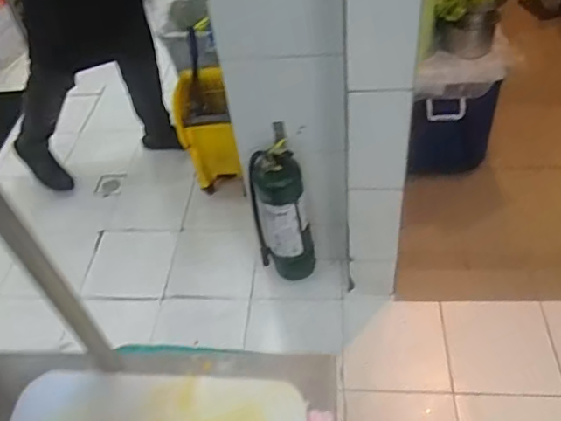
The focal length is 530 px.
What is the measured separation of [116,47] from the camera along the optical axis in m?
2.009

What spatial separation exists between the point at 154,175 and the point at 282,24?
3.834ft

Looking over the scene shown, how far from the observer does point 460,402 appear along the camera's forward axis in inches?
57.93

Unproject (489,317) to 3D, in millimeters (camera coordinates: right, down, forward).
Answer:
(631, 323, 1611)

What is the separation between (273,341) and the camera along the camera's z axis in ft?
5.655

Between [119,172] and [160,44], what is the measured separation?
1.936 ft

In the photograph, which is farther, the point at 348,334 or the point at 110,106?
the point at 110,106

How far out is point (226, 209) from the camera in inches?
79.25

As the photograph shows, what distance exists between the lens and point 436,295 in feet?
6.614

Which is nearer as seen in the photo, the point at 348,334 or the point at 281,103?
the point at 281,103

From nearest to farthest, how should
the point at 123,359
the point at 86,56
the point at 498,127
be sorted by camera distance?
1. the point at 123,359
2. the point at 86,56
3. the point at 498,127

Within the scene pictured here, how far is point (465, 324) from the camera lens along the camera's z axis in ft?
5.226

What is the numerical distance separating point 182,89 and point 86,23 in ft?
1.330

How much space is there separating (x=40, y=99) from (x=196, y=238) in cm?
75.3

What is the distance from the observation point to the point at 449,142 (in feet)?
6.852

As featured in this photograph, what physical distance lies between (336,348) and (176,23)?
58.12 inches

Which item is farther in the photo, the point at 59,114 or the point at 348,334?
the point at 59,114

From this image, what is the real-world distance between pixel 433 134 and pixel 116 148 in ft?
4.310

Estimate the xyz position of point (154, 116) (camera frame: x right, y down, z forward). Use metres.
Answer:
(-0.528, -0.393, 2.234)

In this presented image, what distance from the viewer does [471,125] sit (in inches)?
79.60

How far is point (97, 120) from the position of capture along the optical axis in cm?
218.5

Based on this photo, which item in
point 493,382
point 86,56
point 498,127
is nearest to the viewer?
point 493,382

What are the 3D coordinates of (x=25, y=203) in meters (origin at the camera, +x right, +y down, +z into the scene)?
(-1.032, -0.030, 2.163)
